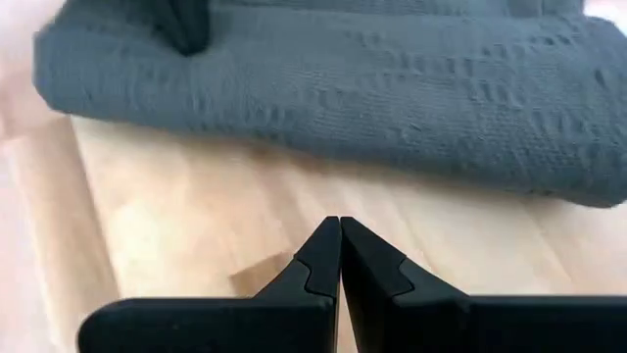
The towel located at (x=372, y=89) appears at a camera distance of 13cm.
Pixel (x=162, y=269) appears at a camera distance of 15cm.
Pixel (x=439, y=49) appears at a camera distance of 14cm.
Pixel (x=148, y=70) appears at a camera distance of 14cm.
